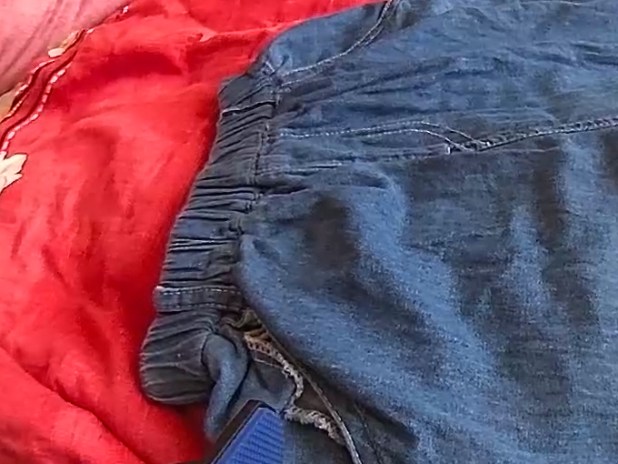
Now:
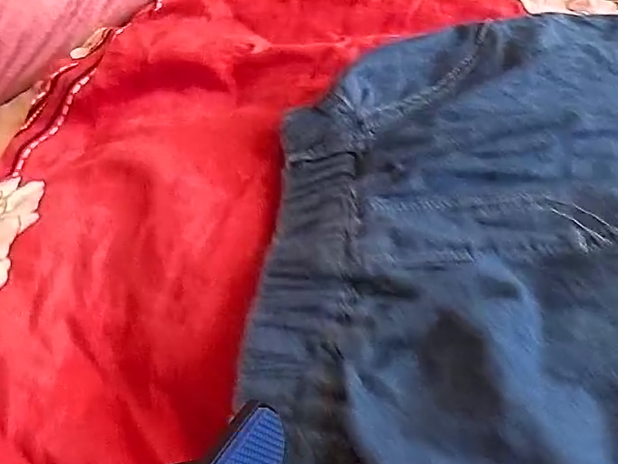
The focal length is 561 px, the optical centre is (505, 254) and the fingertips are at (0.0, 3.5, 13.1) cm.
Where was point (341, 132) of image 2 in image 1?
[264, 89]
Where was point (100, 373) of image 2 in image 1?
[66, 288]
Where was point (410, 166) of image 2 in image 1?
[311, 104]
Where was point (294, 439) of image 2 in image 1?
[201, 293]
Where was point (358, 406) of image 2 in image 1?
[249, 263]
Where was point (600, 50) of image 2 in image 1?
[483, 12]
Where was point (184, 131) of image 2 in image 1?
[143, 105]
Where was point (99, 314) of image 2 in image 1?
[67, 242]
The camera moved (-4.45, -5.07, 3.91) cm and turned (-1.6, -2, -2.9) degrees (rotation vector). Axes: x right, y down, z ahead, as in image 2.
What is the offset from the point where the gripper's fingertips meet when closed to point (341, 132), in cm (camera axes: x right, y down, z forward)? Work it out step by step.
In image 1: (264, 89)
Lens distortion: too large to triangulate
Depth ≈ 24.1 cm
Right of the camera ≈ -7.4 cm
Down from the camera ≈ -5.5 cm
Offset = (right, down, depth) - fingertips = (-7.4, -5.5, 24.1) - (0.0, 3.5, 13.1) = (-7.4, -9.0, 11.0) cm
Is that point where the fingertips would close? no
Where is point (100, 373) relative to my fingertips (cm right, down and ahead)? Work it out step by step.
In image 1: (66, 288)
Lens distortion: too large to triangulate
Depth ≈ 17.7 cm
Right of the camera ≈ -16.2 cm
Down from the camera ≈ 4.7 cm
Offset = (right, down, depth) - fingertips = (-16.2, 4.7, 17.7) - (0.0, 3.5, 13.1) = (-16.2, 1.2, 4.6) cm
Is that point where the fingertips would close? no
